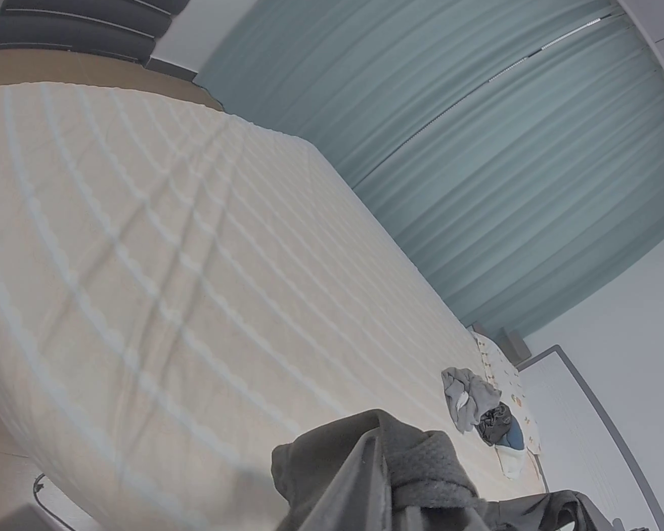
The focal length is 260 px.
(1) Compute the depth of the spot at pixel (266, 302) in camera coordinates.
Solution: About 41.8 centimetres from the camera.
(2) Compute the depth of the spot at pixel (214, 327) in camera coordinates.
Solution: About 31.7 centimetres from the camera.
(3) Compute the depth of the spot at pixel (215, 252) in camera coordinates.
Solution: About 40.4 centimetres from the camera.
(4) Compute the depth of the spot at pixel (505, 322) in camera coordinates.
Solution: About 165.9 centimetres from the camera.
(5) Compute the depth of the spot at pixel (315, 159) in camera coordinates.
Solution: About 128.9 centimetres from the camera.
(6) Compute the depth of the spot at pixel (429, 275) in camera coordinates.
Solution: About 170.9 centimetres from the camera.
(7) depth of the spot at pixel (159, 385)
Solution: Close to 22.3 centimetres.
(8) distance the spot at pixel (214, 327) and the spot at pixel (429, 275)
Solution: About 161.0 centimetres, straight-line.
